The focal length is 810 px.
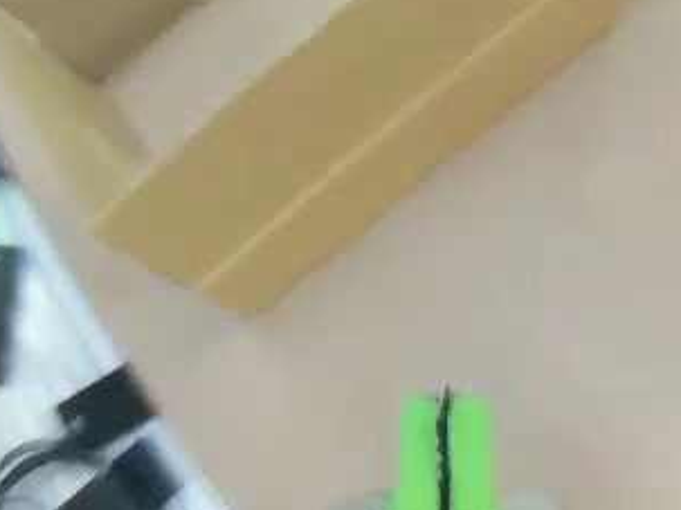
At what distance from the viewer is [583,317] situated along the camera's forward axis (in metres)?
0.517

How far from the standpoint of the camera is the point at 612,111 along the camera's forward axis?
0.542 m

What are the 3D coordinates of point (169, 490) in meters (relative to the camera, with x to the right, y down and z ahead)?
(-0.160, 0.219, 0.726)

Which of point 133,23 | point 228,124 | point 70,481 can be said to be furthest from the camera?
point 70,481

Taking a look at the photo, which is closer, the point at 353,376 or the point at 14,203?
the point at 353,376

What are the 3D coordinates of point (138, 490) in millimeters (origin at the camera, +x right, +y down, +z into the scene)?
(-191, 220, 726)

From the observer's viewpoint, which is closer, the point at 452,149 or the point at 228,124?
the point at 228,124

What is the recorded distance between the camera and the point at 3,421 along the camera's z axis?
2.637 ft

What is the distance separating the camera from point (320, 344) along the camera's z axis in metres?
0.566

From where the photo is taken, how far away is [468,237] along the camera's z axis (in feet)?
1.811

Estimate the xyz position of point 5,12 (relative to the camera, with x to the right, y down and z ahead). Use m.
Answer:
(-0.243, -0.171, 0.534)

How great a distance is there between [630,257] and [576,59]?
5.95 inches

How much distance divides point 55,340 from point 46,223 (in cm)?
19.5

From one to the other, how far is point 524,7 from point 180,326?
0.335 meters

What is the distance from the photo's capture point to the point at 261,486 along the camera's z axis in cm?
55.5

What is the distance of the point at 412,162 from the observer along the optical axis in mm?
534

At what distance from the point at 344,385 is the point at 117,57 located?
0.331m

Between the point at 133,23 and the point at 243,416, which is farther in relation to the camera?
the point at 133,23

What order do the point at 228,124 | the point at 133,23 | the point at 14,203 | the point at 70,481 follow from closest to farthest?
1. the point at 228,124
2. the point at 133,23
3. the point at 70,481
4. the point at 14,203

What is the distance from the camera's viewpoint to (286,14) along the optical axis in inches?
25.11

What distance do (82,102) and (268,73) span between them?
246 mm

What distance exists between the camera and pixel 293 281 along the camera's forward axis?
0.570m

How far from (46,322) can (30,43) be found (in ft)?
1.160
